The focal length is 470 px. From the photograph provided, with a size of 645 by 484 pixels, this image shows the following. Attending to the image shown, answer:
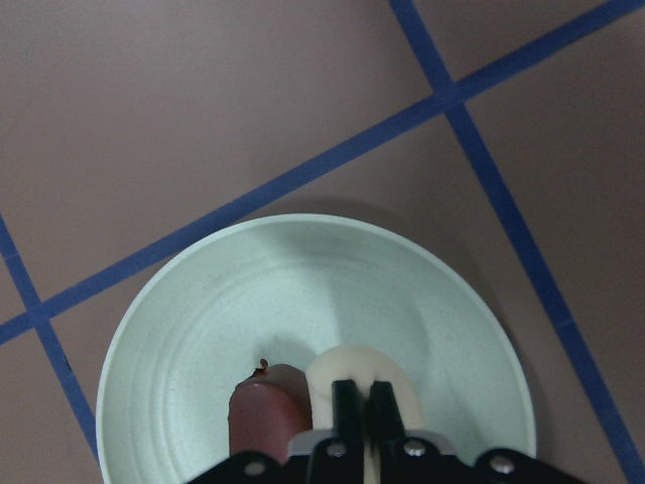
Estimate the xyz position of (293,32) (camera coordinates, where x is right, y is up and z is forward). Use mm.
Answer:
(-15, 102, 226)

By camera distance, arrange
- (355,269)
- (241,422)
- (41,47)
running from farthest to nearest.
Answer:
1. (41,47)
2. (355,269)
3. (241,422)

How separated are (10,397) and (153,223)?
127 mm

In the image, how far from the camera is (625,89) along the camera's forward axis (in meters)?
0.21

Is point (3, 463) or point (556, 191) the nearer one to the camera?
point (556, 191)

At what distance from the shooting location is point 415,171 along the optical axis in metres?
0.22

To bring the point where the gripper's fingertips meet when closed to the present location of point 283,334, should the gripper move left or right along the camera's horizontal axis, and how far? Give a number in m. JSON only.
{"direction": "left", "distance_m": 0.033}

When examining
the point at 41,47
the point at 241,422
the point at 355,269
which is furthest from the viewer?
the point at 41,47

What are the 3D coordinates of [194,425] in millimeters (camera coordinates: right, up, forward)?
(-66, -91, 236)

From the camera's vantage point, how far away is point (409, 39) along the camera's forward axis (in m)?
0.22

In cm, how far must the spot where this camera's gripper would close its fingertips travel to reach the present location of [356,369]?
1.5

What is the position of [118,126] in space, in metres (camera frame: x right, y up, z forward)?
(-0.106, 0.060, 0.240)

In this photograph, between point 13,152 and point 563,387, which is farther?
point 13,152

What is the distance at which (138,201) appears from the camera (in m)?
0.24

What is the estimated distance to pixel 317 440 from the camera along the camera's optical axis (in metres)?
0.12

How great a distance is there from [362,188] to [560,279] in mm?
100

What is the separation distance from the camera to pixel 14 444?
25.4 centimetres

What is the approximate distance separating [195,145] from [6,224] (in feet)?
0.37

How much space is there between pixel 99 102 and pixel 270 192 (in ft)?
0.34

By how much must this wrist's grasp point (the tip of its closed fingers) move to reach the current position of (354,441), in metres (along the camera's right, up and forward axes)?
(-0.005, 0.007, -0.042)

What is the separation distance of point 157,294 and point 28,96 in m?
0.13

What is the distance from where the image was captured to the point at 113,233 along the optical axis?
242 mm

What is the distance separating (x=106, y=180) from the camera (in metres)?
0.24

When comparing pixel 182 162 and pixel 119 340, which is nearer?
pixel 119 340

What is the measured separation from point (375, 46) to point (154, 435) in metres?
0.22

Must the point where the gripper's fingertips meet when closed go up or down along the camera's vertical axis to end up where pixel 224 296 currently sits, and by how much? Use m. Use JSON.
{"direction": "up", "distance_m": 0.031}

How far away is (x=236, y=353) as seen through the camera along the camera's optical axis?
23.2 centimetres
